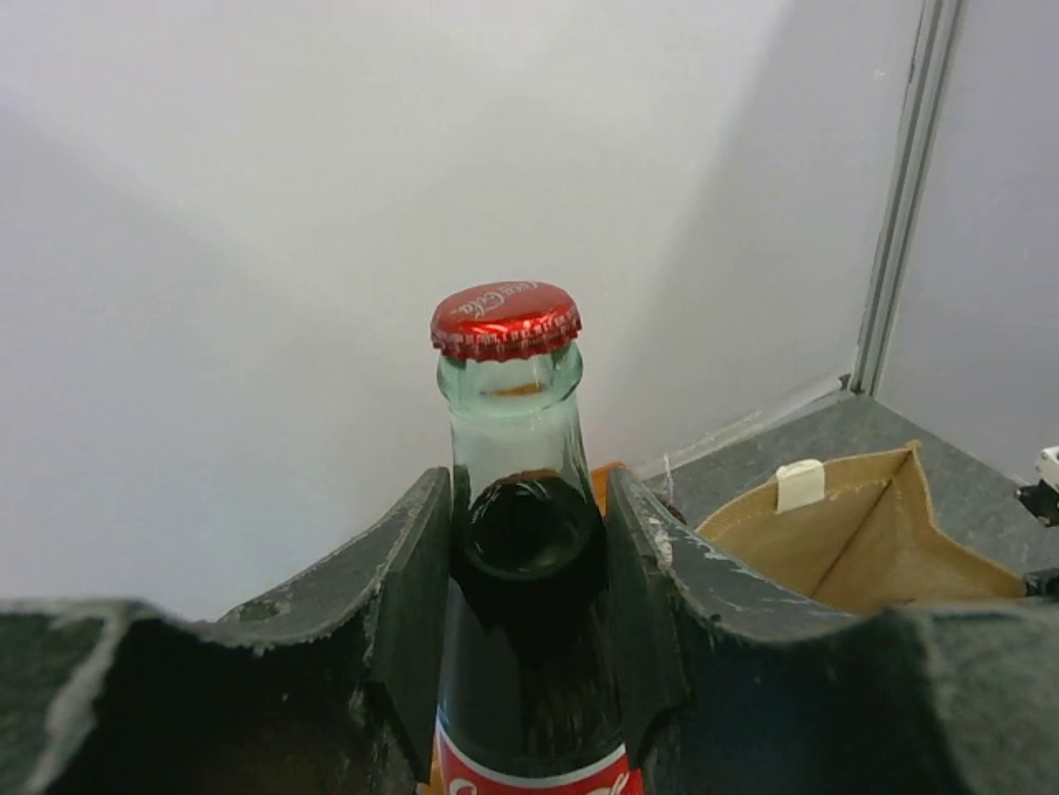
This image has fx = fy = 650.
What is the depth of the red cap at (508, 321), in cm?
11.5
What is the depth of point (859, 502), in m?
0.456
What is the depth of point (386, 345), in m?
0.629
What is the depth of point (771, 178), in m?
0.743
